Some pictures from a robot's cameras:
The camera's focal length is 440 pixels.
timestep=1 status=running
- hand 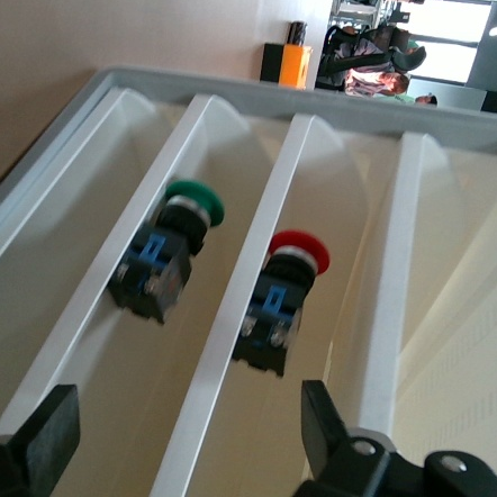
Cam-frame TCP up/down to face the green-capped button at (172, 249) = Up
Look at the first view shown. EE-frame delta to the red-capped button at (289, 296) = 48 millimeters right, 22 millimeters up and 70 millimeters forward
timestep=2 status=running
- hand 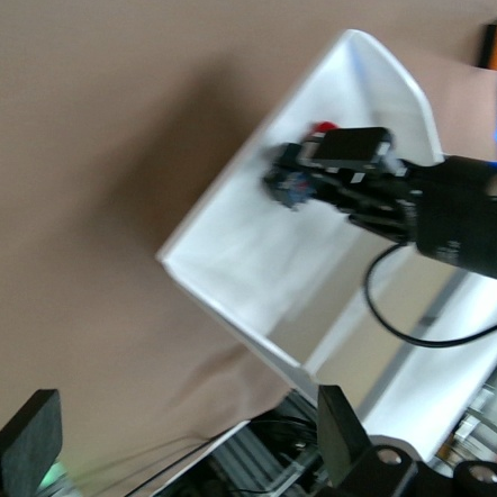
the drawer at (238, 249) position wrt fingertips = 29 millimeters right, 21 millimeters up and 271 millimeters forward
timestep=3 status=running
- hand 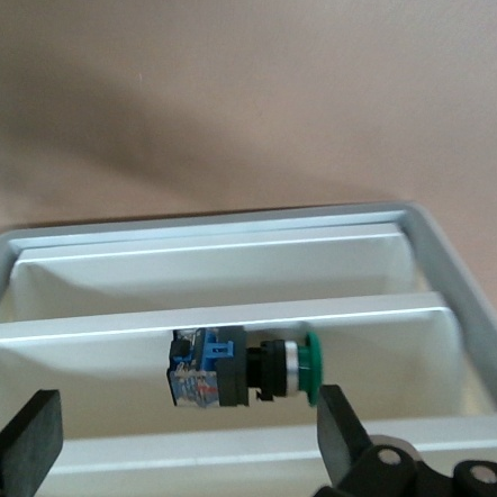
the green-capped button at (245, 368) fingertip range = 58 millimeters
